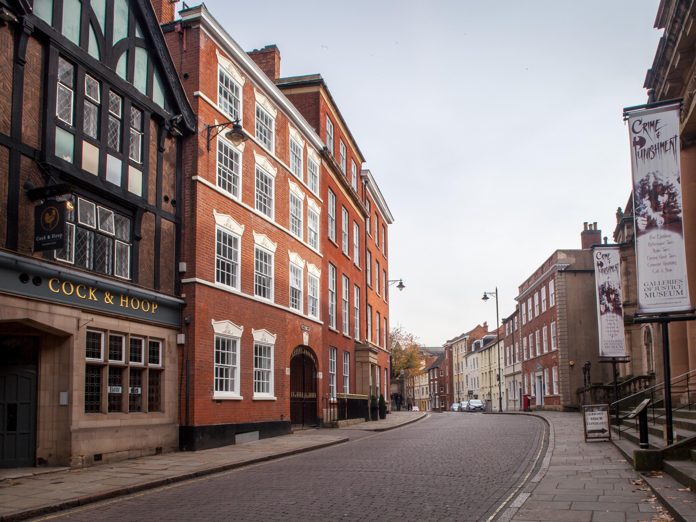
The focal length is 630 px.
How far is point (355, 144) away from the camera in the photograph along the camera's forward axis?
118ft

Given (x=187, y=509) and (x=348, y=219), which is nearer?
(x=187, y=509)

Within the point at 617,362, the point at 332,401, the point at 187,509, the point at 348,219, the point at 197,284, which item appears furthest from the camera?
the point at 348,219

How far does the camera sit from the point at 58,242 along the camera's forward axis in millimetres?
11649

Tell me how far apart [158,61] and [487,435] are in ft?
48.8

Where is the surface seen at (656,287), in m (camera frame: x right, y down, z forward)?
(5.29, 0.45, 10.87)

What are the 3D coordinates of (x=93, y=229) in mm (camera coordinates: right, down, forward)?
(-5593, -692, 13930)

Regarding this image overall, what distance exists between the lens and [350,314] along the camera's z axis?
107 feet

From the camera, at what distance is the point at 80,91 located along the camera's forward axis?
1367 cm

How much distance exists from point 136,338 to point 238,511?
7.94 metres

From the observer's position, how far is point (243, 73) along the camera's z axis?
66.7ft

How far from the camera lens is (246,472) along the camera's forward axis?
1251 centimetres

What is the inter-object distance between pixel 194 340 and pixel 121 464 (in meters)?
4.08

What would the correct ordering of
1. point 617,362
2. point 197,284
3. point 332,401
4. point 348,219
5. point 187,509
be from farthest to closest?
point 348,219 → point 332,401 → point 617,362 → point 197,284 → point 187,509

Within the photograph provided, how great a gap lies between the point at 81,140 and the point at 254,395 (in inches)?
375

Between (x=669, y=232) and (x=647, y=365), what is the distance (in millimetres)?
21263

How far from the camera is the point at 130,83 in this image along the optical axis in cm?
1552

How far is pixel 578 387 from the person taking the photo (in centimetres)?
4237

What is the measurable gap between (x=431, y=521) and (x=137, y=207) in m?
10.8

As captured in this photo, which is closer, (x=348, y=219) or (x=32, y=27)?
(x=32, y=27)

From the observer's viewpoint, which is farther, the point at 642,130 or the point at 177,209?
the point at 177,209

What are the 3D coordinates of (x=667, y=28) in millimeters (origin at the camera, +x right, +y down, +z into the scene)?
(7822, -5690, 15499)

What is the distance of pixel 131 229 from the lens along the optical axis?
50.2 feet
